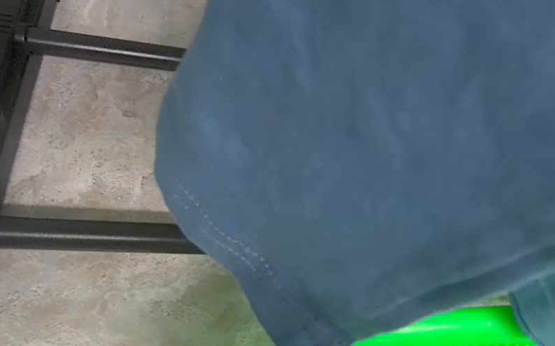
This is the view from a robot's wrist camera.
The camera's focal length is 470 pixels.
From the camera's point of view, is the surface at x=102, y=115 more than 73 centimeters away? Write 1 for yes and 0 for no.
0
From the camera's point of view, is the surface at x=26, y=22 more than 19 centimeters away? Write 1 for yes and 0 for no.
1
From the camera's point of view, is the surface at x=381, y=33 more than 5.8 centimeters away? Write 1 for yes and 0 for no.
1
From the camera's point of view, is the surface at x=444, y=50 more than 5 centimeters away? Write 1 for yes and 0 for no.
1
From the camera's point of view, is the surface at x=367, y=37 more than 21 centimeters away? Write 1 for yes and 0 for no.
0
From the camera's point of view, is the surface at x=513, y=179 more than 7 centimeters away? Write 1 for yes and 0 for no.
1
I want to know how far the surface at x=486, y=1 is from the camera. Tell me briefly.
Estimated at 10.9 centimeters.
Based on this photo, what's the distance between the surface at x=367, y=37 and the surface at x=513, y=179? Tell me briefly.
I get 5.3 centimeters.
